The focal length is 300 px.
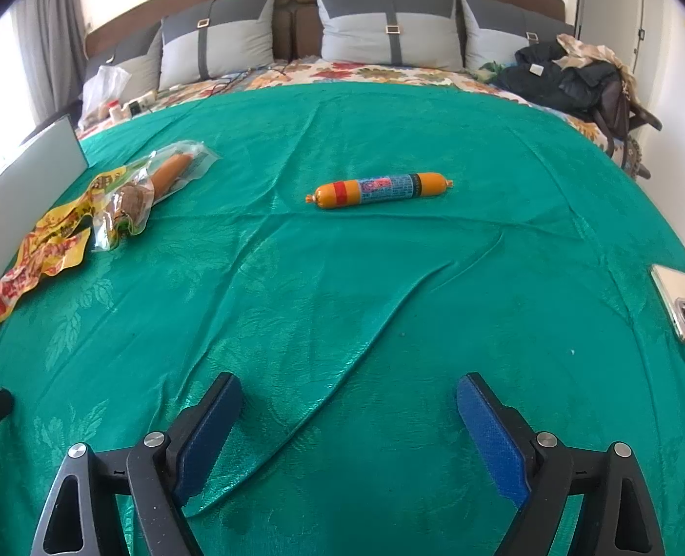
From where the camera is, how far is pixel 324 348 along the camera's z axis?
0.412ft

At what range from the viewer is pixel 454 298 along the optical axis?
0.140 m

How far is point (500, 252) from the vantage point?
0.159 meters

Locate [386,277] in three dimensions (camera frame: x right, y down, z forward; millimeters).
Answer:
(22, 0, 150)

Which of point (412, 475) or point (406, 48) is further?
point (406, 48)

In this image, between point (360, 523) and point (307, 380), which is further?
point (307, 380)

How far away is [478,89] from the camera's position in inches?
28.65

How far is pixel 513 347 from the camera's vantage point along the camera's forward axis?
120 millimetres

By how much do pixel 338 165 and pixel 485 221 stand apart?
0.120 metres

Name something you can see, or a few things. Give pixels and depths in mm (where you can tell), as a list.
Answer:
- orange sausage stick [381, 190]: 183 mm
- clear pack [154, 188]
- snack bags [47, 251]
- plastic bag [105, 85]

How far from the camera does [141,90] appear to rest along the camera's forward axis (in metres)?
0.945

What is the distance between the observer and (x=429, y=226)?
0.175 meters

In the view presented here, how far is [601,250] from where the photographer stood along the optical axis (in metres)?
0.160

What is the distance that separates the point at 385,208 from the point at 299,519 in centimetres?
17.2

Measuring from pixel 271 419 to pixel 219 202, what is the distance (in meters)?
0.159

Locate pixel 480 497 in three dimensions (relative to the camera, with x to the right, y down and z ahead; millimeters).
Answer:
(51, 81, 80)

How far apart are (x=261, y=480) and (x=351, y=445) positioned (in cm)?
3.7

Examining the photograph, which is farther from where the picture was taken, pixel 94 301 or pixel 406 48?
pixel 406 48
